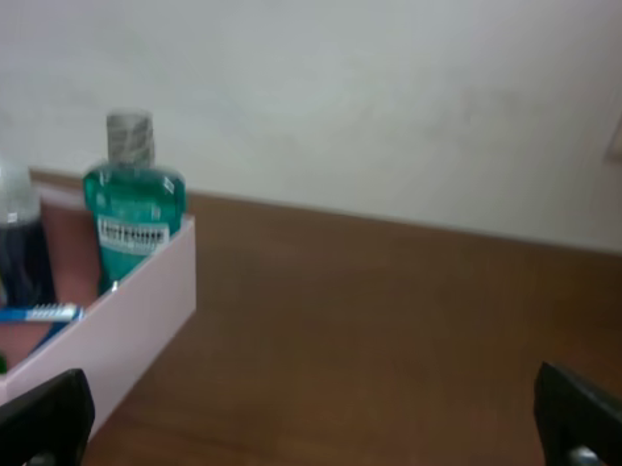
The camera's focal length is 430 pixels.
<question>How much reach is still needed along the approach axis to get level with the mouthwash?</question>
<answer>22.7 centimetres.</answer>
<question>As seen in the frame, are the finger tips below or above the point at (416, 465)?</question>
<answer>Above.</answer>
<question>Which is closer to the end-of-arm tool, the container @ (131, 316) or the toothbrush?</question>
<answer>The container.</answer>
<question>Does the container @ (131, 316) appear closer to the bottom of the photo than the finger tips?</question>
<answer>No.</answer>
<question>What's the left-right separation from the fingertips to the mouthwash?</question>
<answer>Left 12.5 centimetres.</answer>
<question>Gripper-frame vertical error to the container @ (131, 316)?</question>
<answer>Down 9.8 centimetres.</answer>
